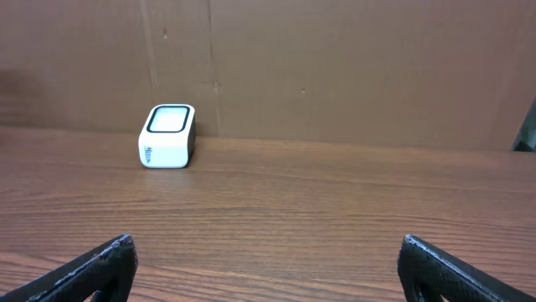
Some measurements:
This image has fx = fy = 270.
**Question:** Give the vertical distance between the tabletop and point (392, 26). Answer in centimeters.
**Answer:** Its height is 24.8 cm.

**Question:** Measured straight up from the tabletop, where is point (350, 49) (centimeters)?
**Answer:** It's 20.4 cm up.

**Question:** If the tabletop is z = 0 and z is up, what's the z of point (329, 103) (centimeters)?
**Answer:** Its height is 9.1 cm.

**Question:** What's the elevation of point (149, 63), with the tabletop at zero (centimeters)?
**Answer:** It's 16.4 cm up.

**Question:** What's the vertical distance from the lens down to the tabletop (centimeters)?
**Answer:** It's 25.5 cm up.

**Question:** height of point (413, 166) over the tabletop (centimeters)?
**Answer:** It's 0.0 cm up.

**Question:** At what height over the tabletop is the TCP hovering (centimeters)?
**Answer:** I'd estimate 18.3 cm.

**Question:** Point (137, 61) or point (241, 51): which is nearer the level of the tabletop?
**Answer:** It's point (137, 61).

